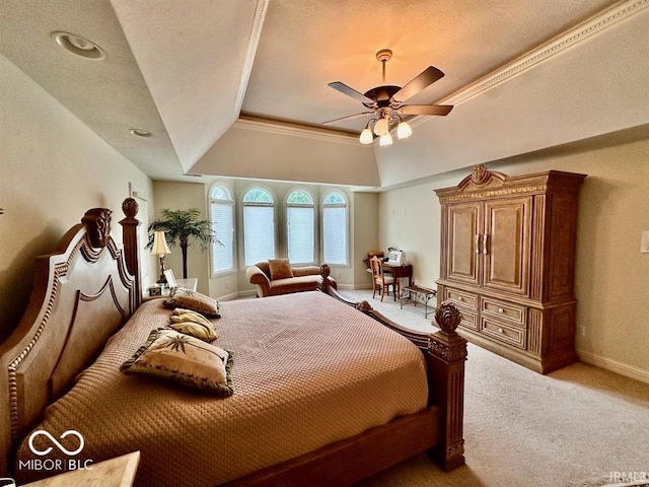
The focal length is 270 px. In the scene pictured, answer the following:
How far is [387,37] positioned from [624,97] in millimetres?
1965

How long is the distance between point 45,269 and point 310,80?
111 inches

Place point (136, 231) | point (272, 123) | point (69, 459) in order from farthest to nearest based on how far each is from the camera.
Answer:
point (272, 123) > point (136, 231) > point (69, 459)

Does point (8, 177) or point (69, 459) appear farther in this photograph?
point (8, 177)

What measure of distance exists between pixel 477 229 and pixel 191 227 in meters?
4.16

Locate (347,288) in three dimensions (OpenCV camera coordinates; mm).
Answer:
(560, 1108, 6672)

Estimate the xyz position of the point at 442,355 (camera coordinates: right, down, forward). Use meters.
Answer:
(0.72, 0.68, 1.65)

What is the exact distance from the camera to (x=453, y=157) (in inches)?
153

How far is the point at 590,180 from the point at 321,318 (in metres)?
3.21

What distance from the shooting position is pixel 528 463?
174cm

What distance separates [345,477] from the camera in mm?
1415

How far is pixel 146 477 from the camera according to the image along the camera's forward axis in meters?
1.05

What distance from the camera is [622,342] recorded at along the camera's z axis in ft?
8.96

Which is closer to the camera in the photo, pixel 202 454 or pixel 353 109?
pixel 202 454

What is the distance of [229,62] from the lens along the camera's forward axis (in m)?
2.06

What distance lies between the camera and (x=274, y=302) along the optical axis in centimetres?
286

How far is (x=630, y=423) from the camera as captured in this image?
2057mm

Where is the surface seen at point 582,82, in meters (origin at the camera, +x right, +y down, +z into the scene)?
(2.21, -1.38, 2.33)

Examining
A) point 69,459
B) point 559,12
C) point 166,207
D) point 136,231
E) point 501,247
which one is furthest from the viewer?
point 166,207

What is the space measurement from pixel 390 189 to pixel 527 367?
13.8 ft

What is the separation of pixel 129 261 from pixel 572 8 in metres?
4.17

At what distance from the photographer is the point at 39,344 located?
3.58ft
